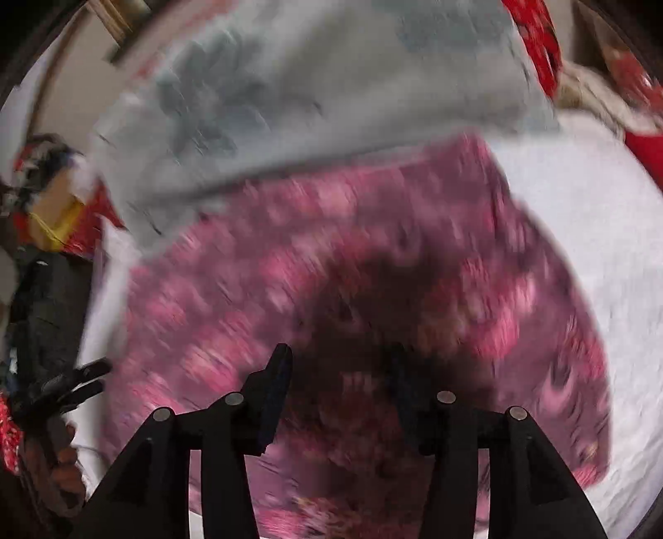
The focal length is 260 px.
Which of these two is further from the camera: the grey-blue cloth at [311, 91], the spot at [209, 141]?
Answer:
The spot at [209, 141]
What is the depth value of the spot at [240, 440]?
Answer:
6cm
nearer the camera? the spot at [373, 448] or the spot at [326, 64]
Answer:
The spot at [373, 448]
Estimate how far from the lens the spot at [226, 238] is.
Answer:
22cm
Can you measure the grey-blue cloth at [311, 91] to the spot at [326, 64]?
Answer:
3cm
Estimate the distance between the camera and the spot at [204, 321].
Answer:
19cm
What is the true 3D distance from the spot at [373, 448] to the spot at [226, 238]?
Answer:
21cm
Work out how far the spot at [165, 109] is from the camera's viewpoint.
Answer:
19cm
